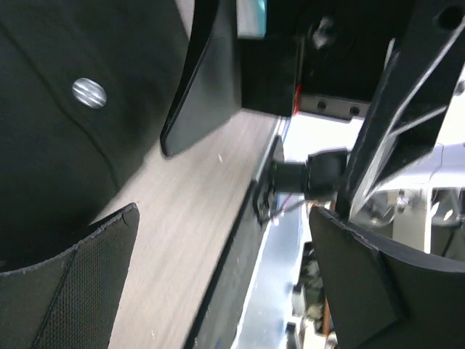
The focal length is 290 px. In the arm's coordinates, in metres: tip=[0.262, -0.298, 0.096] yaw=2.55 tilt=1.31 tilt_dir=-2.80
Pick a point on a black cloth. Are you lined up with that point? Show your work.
Black cloth: pixel (70, 154)
Spot straight below the gripper: (105, 204)
Gap right in the image ≈ -0.027 m
Gap up in the image ≈ 0.030 m
Image right, in the arm's axes = (cos(yaw), sin(yaw)) = (cos(2.55), sin(2.55)) = (-0.830, 0.558)
Image up, in the arm's axes = (-sin(yaw), cos(yaw)) = (-0.558, -0.830)
Move = gap right × image right + gap up × image up = -0.027 × (-0.830, 0.558) + 0.030 × (-0.558, -0.830) = (0.006, -0.040) m
Goal = tip + move = (0.262, -0.298) + (0.006, -0.040) = (0.268, -0.338) m
Distance to move = √(0.006² + (-0.040)²) = 0.040 m
Lined up (within 0.02 m)? 0.040 ≥ 0.02, so no
